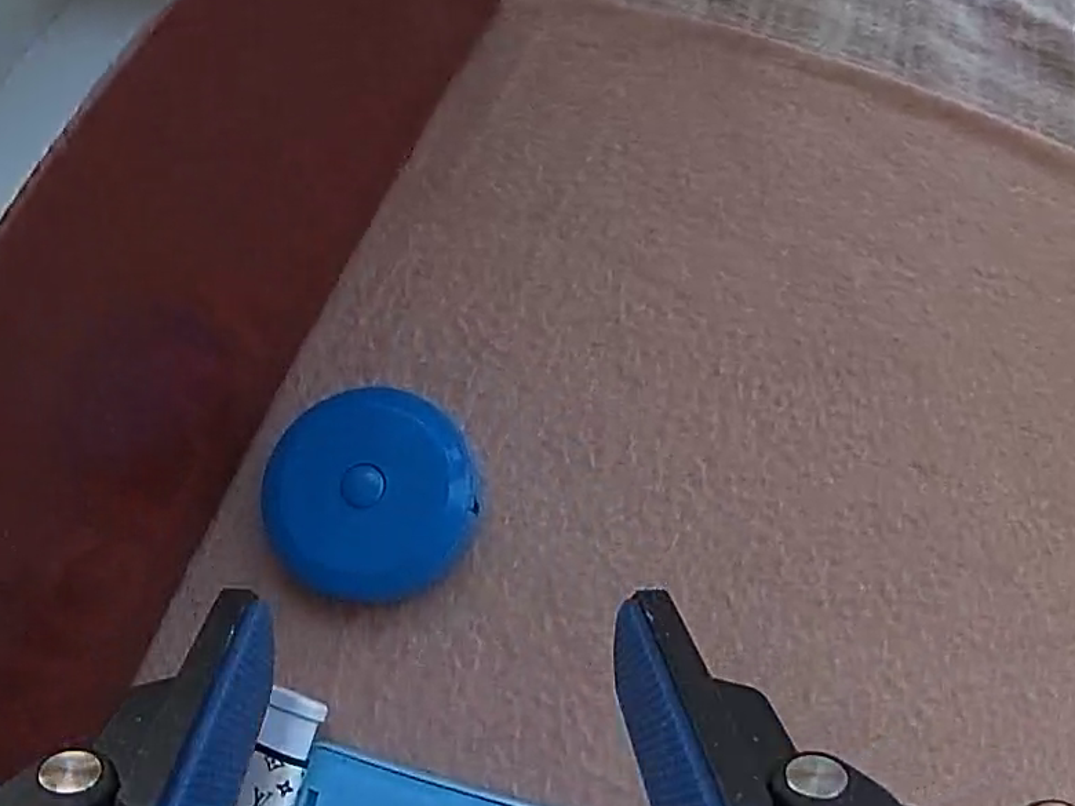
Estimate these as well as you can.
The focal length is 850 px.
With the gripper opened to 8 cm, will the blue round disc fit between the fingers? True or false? true
